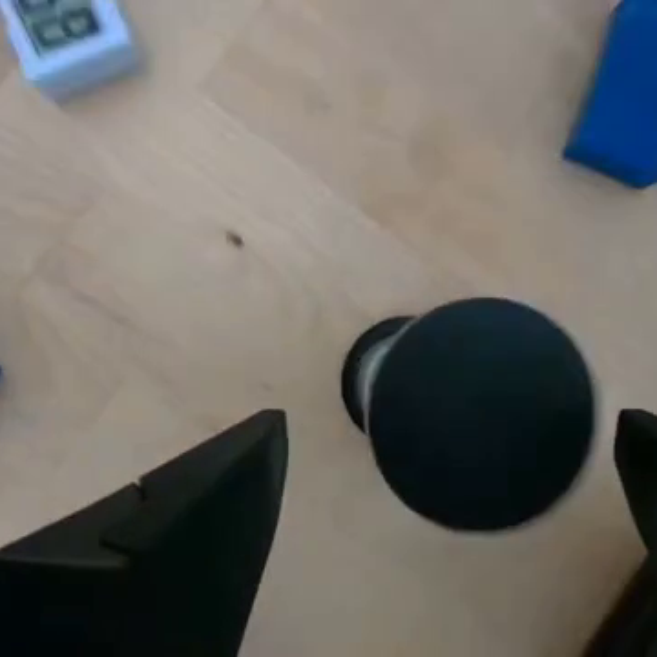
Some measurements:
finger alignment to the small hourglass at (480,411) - 0.4 centimetres to the right / 0.8 centimetres up
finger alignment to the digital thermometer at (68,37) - 11.6 centimetres to the left / 7.8 centimetres up
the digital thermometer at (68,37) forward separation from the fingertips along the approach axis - 11.4 centimetres
